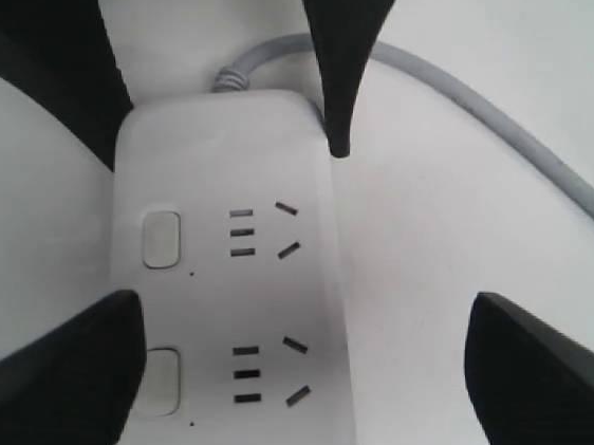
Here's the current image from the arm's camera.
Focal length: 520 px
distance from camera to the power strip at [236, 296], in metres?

0.154 metres

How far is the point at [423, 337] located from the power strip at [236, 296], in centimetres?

6.6 centimetres

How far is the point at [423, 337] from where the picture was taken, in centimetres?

17.6 centimetres

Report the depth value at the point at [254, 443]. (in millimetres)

144 millimetres

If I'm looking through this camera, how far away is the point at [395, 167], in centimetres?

19.1 centimetres

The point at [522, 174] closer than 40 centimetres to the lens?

yes

